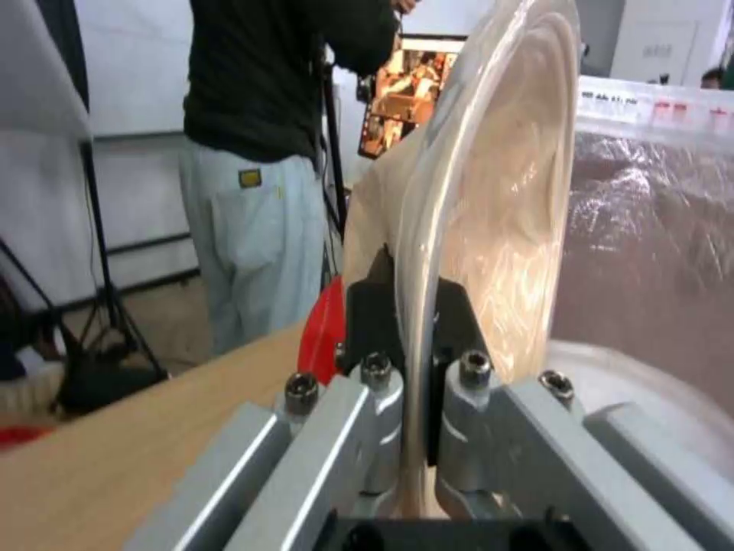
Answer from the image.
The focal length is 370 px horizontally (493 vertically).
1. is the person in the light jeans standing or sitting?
They're standing.
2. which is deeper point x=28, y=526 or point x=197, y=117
Looks like point x=197, y=117.
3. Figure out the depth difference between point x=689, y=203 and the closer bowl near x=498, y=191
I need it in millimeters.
Looks like 90 millimetres.
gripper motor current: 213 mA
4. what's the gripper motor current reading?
213 mA
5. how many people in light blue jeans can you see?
Just one.
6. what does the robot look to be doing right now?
It's gripping a clear, flexible plastic item above or beside the table.
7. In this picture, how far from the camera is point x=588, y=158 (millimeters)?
About 308 millimetres.
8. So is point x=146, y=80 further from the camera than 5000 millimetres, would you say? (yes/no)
no
